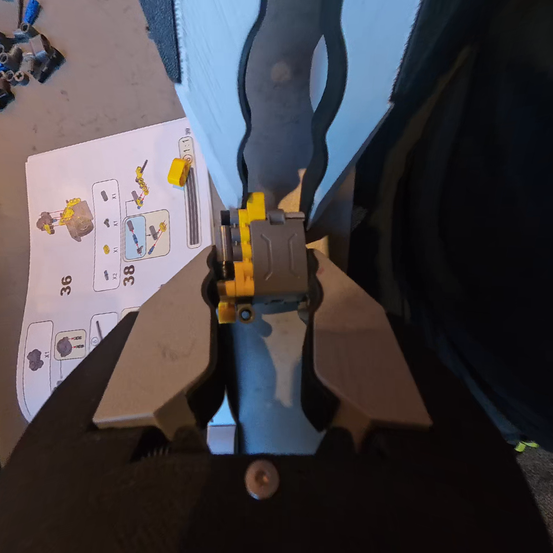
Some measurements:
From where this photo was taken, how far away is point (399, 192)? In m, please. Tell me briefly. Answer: Looks like 0.258 metres.
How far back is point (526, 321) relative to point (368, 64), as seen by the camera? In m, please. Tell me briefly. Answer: Approximately 0.064 metres.
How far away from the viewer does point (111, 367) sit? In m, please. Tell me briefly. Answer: About 0.072 metres from the camera.
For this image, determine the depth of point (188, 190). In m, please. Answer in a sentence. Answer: That's 0.171 metres.
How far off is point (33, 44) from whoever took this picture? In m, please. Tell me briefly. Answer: Approximately 0.184 metres.
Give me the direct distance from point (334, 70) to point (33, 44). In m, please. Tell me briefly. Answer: Looks like 0.215 metres.
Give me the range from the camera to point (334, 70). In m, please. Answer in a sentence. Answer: That's 0.101 metres.
